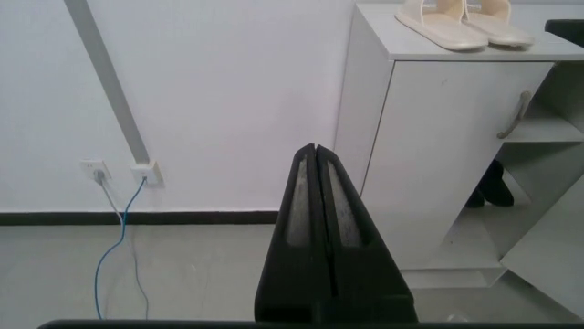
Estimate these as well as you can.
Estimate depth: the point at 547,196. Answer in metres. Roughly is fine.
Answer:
0.61 metres.
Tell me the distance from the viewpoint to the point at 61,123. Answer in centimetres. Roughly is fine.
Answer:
68 centimetres.
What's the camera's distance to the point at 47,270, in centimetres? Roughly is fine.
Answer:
82 centimetres.
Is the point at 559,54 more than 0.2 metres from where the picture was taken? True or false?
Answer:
True.
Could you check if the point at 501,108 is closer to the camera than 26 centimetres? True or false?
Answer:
False.
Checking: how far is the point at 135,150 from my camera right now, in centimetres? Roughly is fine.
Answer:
73 centimetres.
